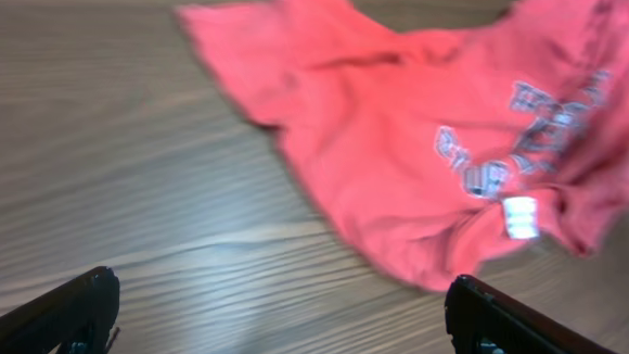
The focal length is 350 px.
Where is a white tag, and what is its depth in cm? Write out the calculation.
Location: (518, 205)
Edges: (519, 196), (522, 238)
Apparent size = √((522 - 519)² + (238 - 196)²) = 42 px
True size ≈ 3.7 cm
Distance = focal length × true size / apparent size = 350 × 3.7 / 42 = 30.8 cm
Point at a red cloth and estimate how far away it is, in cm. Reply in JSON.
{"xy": [432, 119], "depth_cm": 35.6}
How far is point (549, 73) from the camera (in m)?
0.446
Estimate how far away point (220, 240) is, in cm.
25.0
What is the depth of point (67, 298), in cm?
7.4
